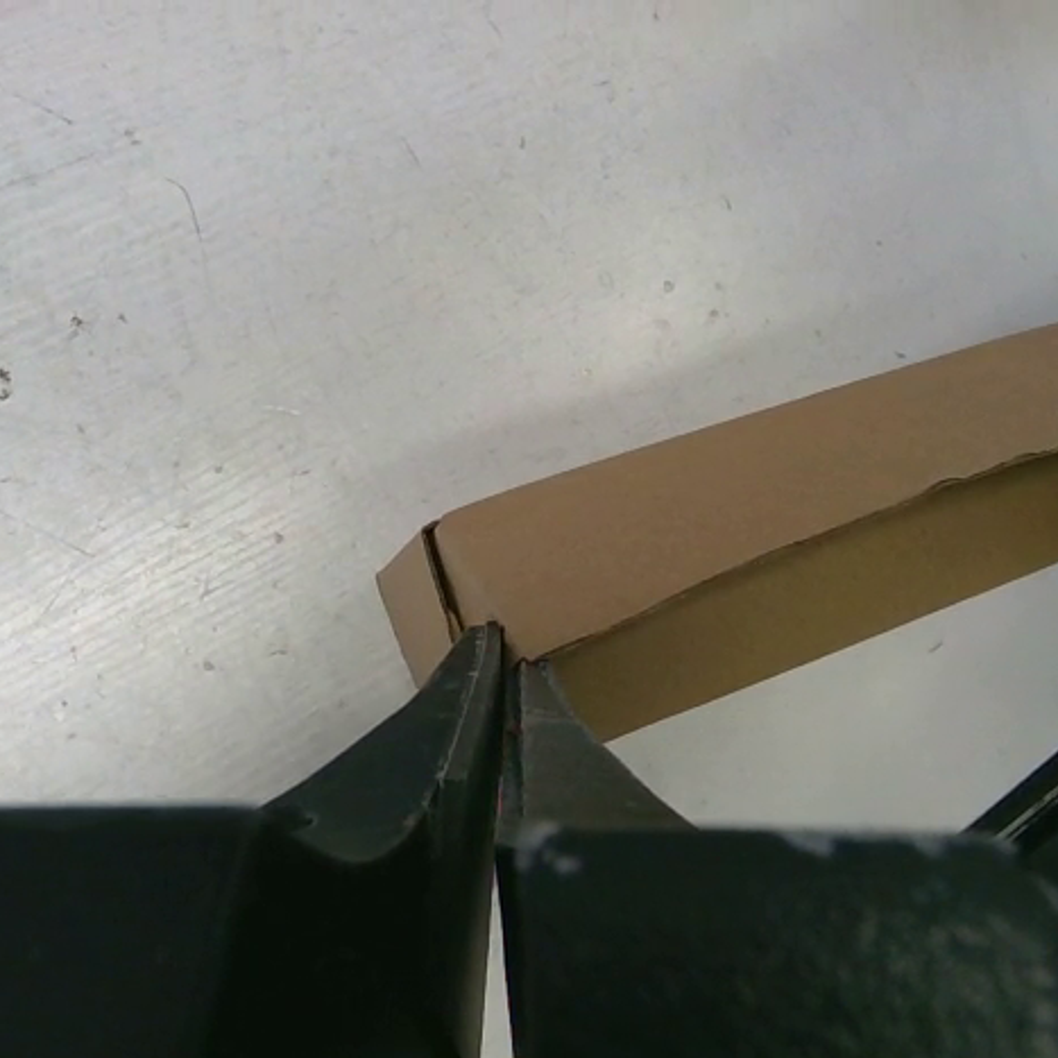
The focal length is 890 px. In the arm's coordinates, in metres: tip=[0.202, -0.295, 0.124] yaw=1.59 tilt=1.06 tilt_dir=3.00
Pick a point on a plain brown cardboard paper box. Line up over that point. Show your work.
Plain brown cardboard paper box: pixel (698, 565)
Going straight down, the gripper lands at: (416, 666)
Offset right in the image ≈ 0.033 m
Offset up in the image ≈ 0.016 m
Image right, in the arm's axes = (cos(yaw), sin(yaw)) = (cos(1.59), sin(1.59)) = (-0.019, 1.000)
Image up, in the arm's axes = (-sin(yaw), cos(yaw)) = (-1.000, -0.019)
Move = offset right × image right + offset up × image up = 0.033 × (-0.019, 1.000) + 0.016 × (-1.000, -0.019) = (-0.017, 0.033) m
Target = tip + move = (0.202, -0.295) + (-0.017, 0.033) = (0.185, -0.262) m
Distance to move = √((-0.017)² + 0.033²) = 0.037 m
Lined up to begin with (within 0.02 m)? 0.037 ≥ 0.02, so no
